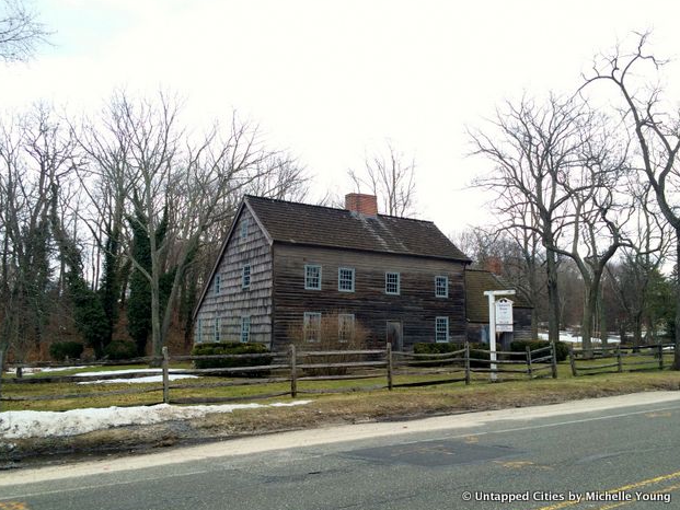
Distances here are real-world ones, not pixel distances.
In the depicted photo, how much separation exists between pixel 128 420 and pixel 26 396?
2.80 meters

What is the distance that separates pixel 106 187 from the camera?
40.3 meters

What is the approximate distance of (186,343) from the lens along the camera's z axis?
4740 centimetres

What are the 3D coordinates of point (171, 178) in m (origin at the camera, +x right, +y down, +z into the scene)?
(-10.75, -4.85, 37.60)

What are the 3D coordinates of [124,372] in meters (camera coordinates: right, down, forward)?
(-5.03, 2.75, 13.75)

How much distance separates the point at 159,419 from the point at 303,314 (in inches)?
657

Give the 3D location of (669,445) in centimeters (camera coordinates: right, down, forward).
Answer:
(480, 278, 861)

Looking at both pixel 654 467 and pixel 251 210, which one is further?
pixel 251 210

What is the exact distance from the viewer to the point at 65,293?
3808 centimetres

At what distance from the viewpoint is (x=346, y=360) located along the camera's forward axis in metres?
21.5

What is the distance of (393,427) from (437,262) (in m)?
21.5

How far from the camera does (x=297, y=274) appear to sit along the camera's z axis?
2760 cm

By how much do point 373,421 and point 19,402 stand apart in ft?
27.9

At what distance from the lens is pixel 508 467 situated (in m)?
7.31

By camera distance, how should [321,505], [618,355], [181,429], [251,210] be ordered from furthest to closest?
[251,210] > [618,355] > [181,429] > [321,505]

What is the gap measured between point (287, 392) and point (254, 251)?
15.2m

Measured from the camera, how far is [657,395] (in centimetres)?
1751

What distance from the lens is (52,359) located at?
38510 mm

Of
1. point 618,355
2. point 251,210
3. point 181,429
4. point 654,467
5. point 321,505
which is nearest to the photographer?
point 321,505

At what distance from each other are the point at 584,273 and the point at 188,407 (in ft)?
103

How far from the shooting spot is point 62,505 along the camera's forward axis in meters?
6.11

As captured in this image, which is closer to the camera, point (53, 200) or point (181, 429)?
point (181, 429)

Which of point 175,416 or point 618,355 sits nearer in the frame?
point 175,416
